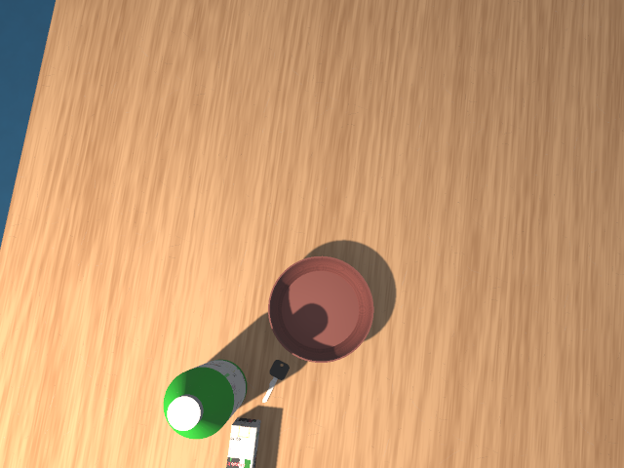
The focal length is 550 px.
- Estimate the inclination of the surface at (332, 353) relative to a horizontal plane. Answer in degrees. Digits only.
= 71
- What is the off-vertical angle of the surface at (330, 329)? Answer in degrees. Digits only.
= 90
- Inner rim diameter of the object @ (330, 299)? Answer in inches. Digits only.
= 4.9
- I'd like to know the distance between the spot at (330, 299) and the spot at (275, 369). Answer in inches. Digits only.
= 4.3
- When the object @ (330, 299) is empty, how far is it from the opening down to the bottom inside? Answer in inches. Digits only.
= 1.5
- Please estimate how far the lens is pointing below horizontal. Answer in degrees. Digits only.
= 81
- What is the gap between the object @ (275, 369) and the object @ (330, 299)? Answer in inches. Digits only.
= 1.1
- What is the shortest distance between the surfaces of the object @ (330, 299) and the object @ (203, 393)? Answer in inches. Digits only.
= 2.4
